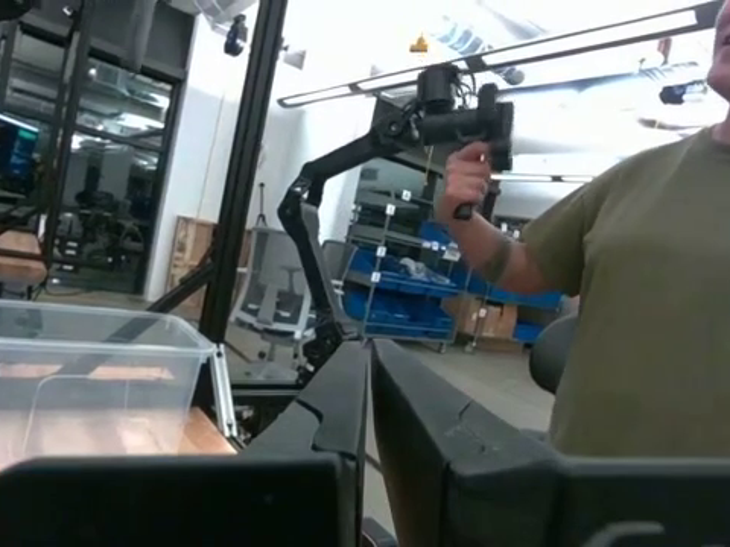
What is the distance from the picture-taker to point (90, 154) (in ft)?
15.12

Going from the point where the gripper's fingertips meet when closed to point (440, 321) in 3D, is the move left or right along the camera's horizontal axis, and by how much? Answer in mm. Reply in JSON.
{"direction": "right", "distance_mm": 812}

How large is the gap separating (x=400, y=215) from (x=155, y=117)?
2.69 m

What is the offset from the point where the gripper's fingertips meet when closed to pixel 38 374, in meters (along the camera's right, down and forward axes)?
(-0.343, 0.086, 0.377)

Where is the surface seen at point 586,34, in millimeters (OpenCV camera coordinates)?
(1167, -1273, 2707)

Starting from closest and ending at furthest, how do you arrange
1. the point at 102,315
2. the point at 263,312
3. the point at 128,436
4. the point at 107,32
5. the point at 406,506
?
the point at 406,506, the point at 128,436, the point at 102,315, the point at 263,312, the point at 107,32

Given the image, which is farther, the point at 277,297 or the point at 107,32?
the point at 107,32

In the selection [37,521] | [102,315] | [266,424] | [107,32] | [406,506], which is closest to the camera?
[37,521]

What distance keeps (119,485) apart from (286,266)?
3325 mm

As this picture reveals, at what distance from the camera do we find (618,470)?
0.122 feet

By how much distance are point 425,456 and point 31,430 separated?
58.4 cm

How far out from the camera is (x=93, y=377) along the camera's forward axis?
520 millimetres

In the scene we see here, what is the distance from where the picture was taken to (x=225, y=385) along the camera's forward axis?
0.76 meters

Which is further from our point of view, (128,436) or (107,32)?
(107,32)

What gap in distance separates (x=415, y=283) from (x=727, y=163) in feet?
15.20

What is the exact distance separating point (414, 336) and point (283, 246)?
249.8 centimetres

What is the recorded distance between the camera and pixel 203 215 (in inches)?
194.23

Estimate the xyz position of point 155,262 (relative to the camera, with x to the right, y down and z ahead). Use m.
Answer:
(-2.142, -0.118, 4.880)

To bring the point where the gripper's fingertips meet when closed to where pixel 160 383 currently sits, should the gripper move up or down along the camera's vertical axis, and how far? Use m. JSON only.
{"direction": "down", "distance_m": 0.111}

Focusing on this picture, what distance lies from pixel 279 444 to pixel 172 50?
216.54 inches

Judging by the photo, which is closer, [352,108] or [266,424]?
[266,424]

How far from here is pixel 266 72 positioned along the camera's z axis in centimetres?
75.1

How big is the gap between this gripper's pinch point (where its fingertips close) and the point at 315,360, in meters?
0.85

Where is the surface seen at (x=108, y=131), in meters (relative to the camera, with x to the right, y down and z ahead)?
(-2.516, -1.396, 4.639)

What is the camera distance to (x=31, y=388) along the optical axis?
1.600ft

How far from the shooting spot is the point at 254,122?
2.470 feet

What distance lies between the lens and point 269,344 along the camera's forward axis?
349.9 centimetres
